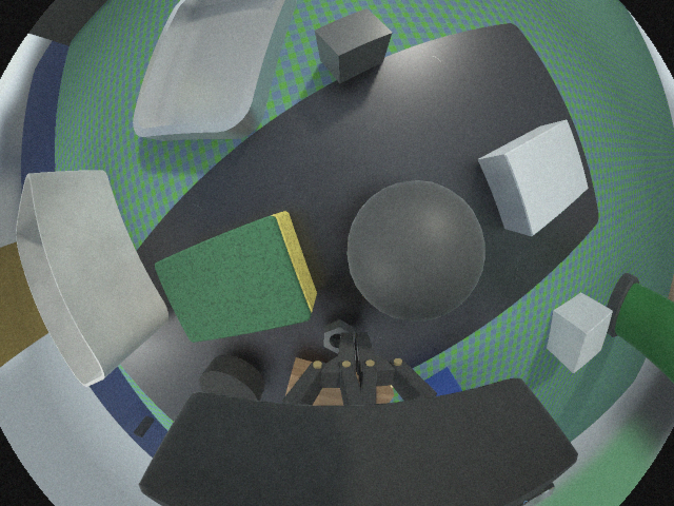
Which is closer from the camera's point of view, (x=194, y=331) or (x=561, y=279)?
(x=194, y=331)

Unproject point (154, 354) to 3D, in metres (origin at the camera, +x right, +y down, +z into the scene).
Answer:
(-0.191, 0.106, 0.178)

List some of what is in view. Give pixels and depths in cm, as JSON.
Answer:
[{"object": "block", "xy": [353, 44], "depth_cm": 8.4}, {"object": "sponge", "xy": [240, 281], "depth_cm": 11.6}, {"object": "nut", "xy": [333, 329], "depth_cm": 14.8}, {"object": "cylinder", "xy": [233, 378], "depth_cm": 14.9}, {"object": "tray", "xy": [212, 70], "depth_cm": 11.4}, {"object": "ball", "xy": [416, 251], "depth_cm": 7.8}]

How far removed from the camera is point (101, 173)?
0.419 feet

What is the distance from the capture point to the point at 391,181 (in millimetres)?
133

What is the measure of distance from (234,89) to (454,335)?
9.29 inches

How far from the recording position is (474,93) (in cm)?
11.5

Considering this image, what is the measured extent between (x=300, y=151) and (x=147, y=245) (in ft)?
0.471

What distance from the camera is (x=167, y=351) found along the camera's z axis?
175 millimetres

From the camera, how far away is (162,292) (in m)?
0.158

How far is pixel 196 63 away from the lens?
112 mm

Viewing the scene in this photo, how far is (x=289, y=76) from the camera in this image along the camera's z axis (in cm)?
11.9

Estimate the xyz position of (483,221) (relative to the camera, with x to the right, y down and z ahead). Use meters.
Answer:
(0.099, -0.021, 0.137)

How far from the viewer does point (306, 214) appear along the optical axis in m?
0.140

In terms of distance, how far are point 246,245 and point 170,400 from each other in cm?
25.8

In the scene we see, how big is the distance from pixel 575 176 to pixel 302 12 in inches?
8.72

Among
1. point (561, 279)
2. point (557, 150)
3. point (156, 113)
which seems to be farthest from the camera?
point (561, 279)

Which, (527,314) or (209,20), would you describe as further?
(527,314)
